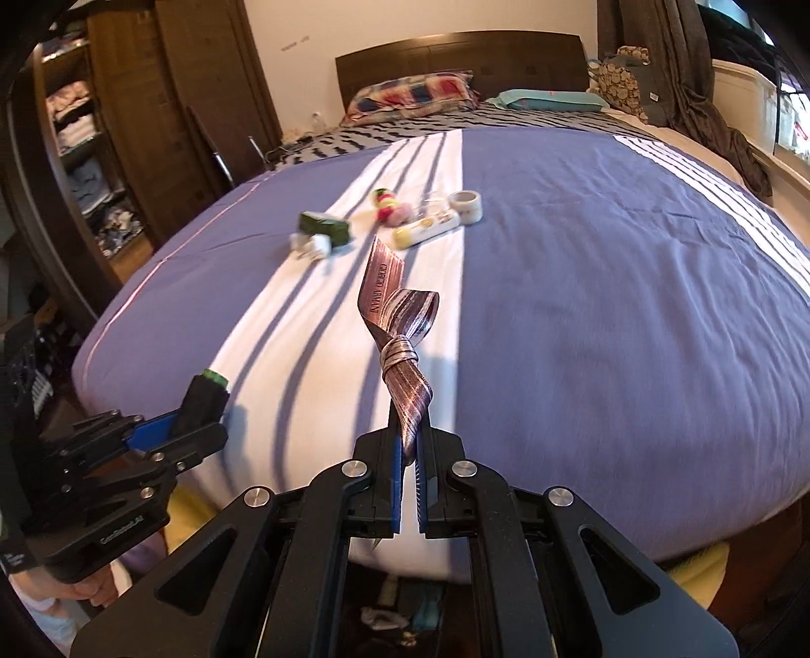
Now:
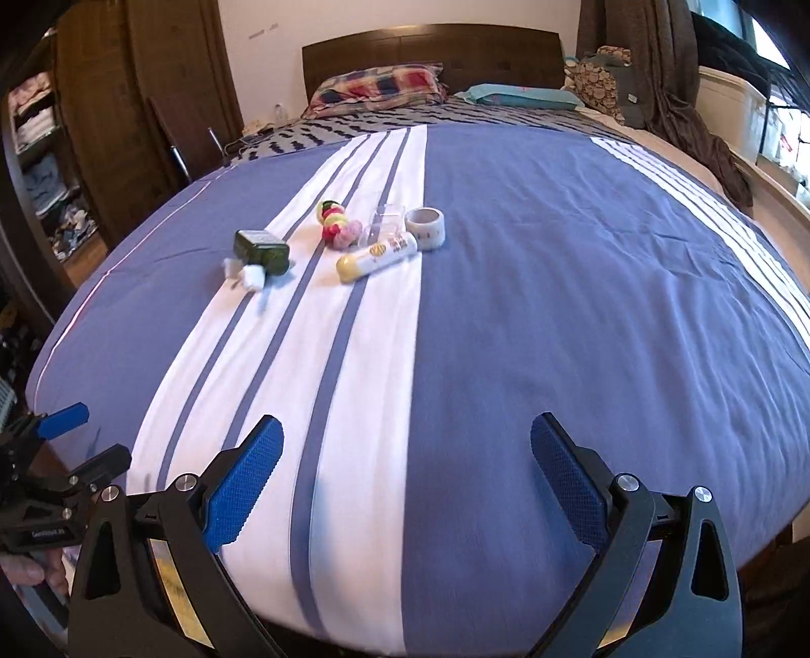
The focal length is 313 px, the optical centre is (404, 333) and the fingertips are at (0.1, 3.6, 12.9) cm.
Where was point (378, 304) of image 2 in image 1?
[429, 262]
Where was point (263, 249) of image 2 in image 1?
[327, 224]
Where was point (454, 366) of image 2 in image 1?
[492, 301]
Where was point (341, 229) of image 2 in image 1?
[395, 209]
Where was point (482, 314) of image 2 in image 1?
[514, 266]
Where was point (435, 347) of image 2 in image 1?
[477, 288]
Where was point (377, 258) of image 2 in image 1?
[427, 228]
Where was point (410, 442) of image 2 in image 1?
[460, 350]
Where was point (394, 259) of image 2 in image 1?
[440, 230]
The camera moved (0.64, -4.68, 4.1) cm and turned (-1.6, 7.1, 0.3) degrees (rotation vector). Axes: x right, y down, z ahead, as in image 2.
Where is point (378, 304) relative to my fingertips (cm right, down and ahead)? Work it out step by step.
In image 1: (429, 262)
Lens distortion: small
Corrected for the turn = (429, 262) rotated by (1.6, -7.1, -0.3) degrees = (390, 253)
Shift in y = 253 - 304 = -51 px
Pixels from centre = 253 - 333 = -80 px
Depth = (focal length * move down - pixels from centre * move ahead) / shift = (313 * (-4.68) - (-80) * 4.1) / (-51) = (-1464.84 - (-328)) / (-51) = -1136.84 / (-51) = 22.3 cm
Right of the camera = (x - centre x) * depth / focal length = (378 - 404) * 22.3 / 313 = -1.9 cm
Down from the camera = (y - centre y) * depth / focal length = (304 - 333) * 22.3 / 313 = -2.1 cm
Offset = (right, down, depth) - fingertips = (-1.9, -2.1, 22.3) - (0.1, 3.6, 12.9) = (-2.0, -5.7, 9.4) cm
Between the fingers? no
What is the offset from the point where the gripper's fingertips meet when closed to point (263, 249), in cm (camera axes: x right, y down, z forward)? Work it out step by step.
In image 1: (327, 224)
Lens distortion: large, but it has little effect on this depth
Corrected for the turn = (327, 224) rotated by (1.6, -7.1, -0.3) degrees = (283, 210)
Shift in y = 210 - 249 = -39 px
Pixels from centre = 210 - 333 = -123 px
Depth = (focal length * move down - pixels from centre * move ahead) / shift = (313 * (-4.68) - (-123) * 4.1) / (-39) = (-1464.84 - (-504.3)) / (-39) = -960.54 / (-39) = 24.6 cm
Right of the camera ≈ -12.2 cm
Down from the camera ≈ -7.3 cm
Offset = (right, down, depth) - fingertips = (-12.2, -7.3, 24.6) - (0.1, 3.6, 12.9) = (-12.3, -10.9, 11.7) cm
Between the fingers? no
